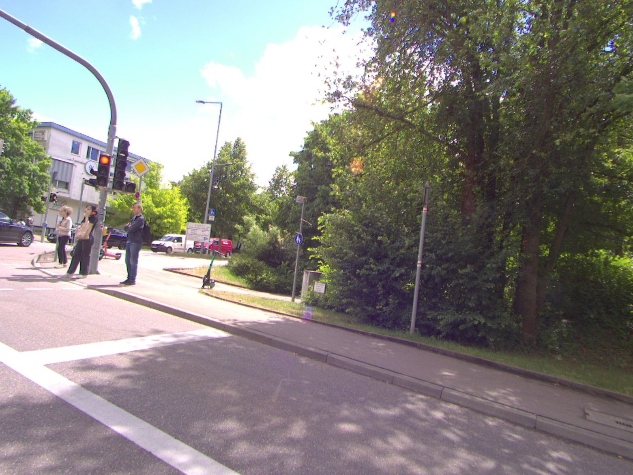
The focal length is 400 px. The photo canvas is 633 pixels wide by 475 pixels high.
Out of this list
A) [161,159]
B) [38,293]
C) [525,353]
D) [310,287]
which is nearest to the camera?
[38,293]

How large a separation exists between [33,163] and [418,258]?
4184 centimetres

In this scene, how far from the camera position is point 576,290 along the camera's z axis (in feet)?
37.9

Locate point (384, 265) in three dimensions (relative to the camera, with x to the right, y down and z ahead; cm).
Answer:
(151, 61, 891)

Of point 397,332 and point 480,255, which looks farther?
point 397,332

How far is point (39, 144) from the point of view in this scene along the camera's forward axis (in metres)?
39.9

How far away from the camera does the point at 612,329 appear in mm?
10190

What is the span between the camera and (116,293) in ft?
27.4

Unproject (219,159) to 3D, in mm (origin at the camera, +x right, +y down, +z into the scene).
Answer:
(-6672, -5162, 27567)

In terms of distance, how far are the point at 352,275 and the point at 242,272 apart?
12.3 metres

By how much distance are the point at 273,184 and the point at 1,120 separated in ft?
68.7

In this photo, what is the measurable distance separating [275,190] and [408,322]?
2910 centimetres

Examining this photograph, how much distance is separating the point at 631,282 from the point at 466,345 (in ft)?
21.3

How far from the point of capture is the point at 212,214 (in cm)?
2659

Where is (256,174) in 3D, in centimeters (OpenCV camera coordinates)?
(-440, -444, 2963)

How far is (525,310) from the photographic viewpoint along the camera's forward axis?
9079mm

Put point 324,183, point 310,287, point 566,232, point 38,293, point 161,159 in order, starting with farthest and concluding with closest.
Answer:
point 161,159 → point 324,183 → point 310,287 → point 566,232 → point 38,293

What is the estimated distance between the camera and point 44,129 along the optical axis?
131 ft

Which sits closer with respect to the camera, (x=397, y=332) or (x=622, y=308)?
(x=397, y=332)

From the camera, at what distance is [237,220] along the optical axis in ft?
93.1

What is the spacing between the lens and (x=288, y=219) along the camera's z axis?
27946mm

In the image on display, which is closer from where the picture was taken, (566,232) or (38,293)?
(38,293)

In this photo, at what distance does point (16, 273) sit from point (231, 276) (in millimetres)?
10769
